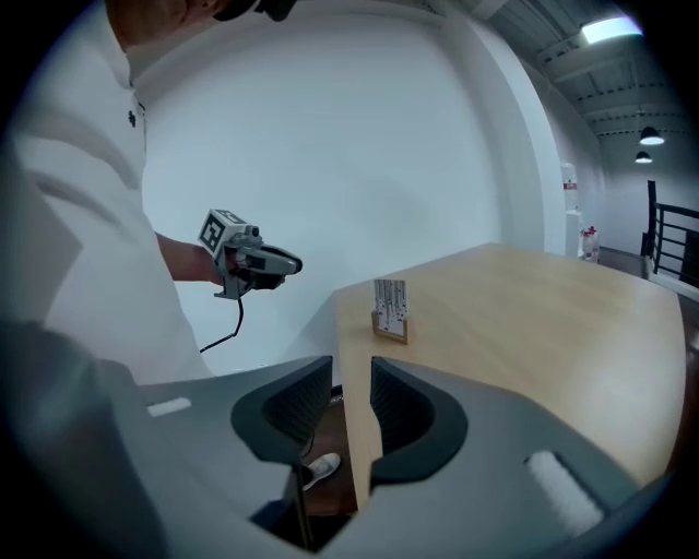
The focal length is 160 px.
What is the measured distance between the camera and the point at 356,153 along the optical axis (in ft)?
2.136

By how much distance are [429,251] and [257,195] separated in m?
0.893

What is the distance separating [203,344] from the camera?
78.2cm

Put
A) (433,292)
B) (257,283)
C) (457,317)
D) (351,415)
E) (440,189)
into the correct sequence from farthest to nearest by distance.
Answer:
(440,189) → (433,292) → (457,317) → (257,283) → (351,415)

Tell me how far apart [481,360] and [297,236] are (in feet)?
2.488

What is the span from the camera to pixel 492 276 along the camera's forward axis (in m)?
0.492

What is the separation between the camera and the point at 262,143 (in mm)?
575

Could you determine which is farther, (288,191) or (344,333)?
(288,191)

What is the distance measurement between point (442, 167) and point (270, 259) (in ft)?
3.118

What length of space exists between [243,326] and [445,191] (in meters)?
1.312

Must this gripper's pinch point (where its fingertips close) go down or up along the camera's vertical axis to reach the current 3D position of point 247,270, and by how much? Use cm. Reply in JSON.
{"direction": "up", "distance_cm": 6.6}

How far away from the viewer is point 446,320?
1.231 ft

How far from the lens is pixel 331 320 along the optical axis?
84.9 cm

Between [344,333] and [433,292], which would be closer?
[344,333]

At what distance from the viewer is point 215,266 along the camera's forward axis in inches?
9.94

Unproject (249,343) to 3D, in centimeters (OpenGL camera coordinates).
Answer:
(-57.9, -38.0, -82.2)

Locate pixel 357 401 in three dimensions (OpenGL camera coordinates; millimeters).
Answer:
(12, -213, -244)

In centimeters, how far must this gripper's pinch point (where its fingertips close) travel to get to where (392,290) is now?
27.7

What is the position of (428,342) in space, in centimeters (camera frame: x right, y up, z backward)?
(17.1, -14.3, -32.8)

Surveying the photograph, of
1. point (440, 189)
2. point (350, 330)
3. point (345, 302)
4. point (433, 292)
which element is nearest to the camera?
point (350, 330)

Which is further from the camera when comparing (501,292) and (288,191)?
(288,191)

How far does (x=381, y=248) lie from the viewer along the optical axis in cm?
78.7

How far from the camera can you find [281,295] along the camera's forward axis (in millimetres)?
776

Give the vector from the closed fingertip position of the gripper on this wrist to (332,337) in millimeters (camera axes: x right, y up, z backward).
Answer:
(-93, -285, -774)

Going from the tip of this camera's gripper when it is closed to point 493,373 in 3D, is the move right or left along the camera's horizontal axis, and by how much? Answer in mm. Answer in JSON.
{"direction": "right", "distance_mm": 249}

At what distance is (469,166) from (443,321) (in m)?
0.948

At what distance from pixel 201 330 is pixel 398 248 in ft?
3.973
